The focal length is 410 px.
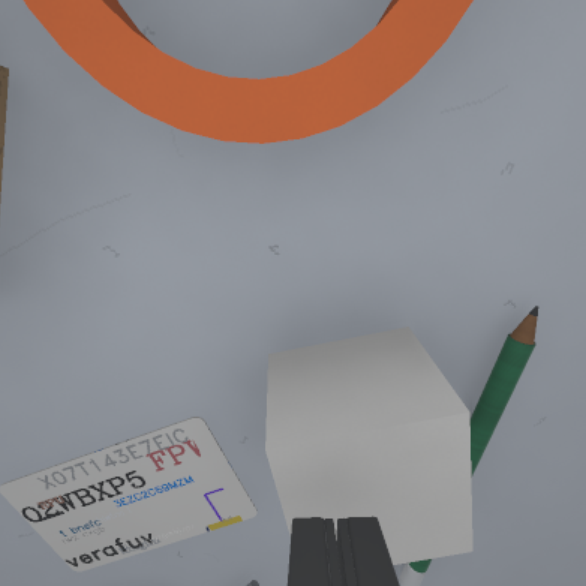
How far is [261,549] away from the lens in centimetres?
17.0

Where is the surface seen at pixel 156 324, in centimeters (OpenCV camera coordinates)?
(-4.4, 1.1, 13.4)

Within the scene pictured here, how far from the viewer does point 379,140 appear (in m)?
0.118

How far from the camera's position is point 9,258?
125 millimetres

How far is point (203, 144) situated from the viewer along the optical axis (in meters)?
0.117

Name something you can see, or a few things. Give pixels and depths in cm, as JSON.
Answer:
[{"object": "block", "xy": [372, 441], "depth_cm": 9.4}, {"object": "pen", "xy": [489, 412], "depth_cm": 14.1}, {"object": "card", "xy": [132, 495], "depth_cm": 15.6}]

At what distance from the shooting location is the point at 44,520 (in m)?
0.159

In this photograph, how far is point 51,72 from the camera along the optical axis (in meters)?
0.110

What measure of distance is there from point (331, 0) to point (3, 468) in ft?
0.607

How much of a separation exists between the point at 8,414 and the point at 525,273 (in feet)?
0.593

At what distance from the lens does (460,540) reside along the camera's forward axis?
0.106 meters

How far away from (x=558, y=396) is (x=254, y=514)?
12.6 centimetres

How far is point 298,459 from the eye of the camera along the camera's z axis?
9.5cm

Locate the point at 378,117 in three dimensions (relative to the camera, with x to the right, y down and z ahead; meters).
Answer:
(0.023, -0.047, 0.116)

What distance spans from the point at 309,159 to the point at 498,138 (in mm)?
53
